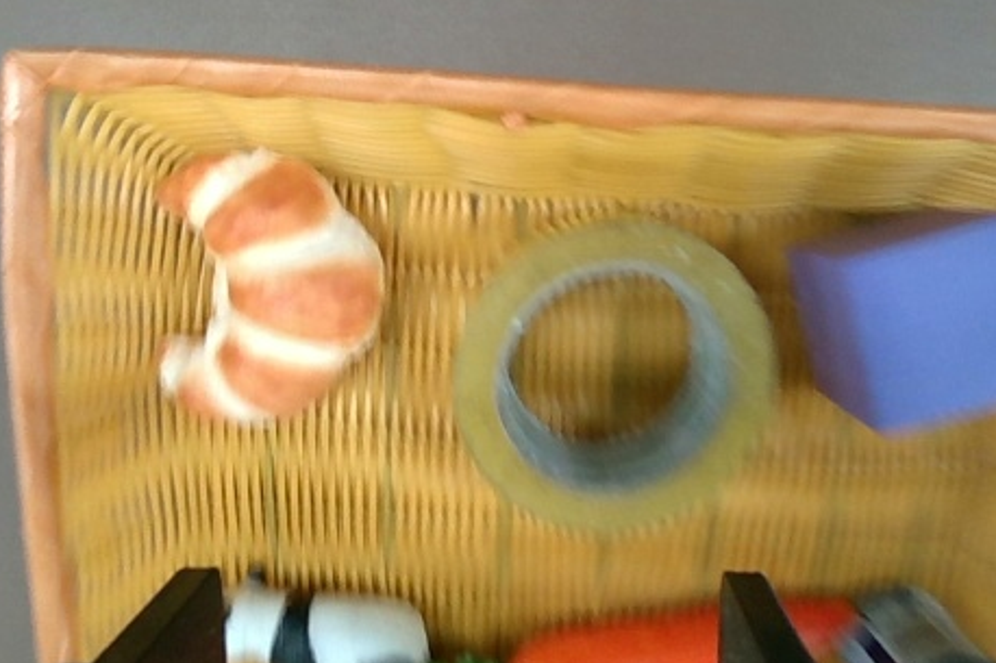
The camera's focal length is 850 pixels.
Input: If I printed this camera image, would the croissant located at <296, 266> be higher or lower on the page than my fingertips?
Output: higher
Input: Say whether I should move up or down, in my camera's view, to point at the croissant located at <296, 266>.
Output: up
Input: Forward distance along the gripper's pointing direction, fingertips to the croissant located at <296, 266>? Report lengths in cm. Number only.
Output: 12.4
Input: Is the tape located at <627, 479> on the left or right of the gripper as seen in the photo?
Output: right
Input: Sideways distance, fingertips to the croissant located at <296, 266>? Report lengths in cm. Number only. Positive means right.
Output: -6.6
